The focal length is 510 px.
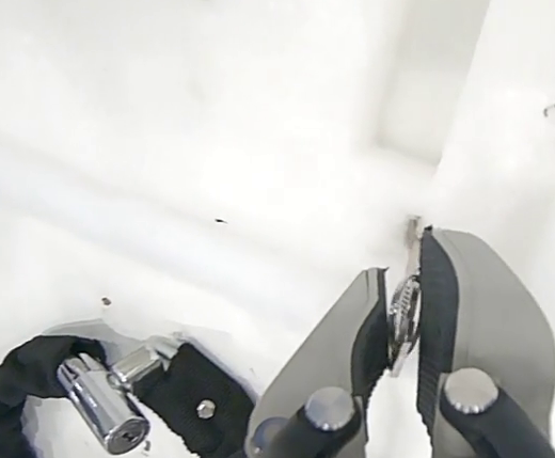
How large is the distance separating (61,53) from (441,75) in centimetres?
12.0

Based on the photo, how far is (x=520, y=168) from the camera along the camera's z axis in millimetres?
128

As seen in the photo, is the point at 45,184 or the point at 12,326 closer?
the point at 45,184

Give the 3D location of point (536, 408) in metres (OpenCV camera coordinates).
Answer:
(0.043, 0.031, 0.078)

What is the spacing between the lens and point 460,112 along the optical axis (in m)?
0.13

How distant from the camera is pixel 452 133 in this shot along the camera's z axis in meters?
0.13

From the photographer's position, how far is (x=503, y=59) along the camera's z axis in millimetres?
122

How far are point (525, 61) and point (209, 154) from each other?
99 mm

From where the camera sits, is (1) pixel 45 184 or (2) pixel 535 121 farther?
(1) pixel 45 184

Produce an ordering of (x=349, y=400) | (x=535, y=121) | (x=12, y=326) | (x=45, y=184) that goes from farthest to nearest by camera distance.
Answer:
1. (x=12, y=326)
2. (x=45, y=184)
3. (x=535, y=121)
4. (x=349, y=400)

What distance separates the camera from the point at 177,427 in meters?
0.23

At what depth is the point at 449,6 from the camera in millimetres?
125

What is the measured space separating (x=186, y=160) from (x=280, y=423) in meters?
0.11

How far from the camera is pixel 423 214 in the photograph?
0.479 ft

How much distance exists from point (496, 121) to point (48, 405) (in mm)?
286

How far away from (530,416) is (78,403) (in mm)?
208

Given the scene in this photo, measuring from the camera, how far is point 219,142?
16.9cm

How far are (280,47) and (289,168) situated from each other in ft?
0.11

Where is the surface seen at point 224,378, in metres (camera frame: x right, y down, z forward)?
(-0.024, 0.066, 0.234)

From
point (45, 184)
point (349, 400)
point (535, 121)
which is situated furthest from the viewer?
point (45, 184)

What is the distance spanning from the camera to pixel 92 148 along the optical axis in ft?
0.62

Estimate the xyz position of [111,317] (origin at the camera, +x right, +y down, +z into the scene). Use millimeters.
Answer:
(-76, 42, 263)
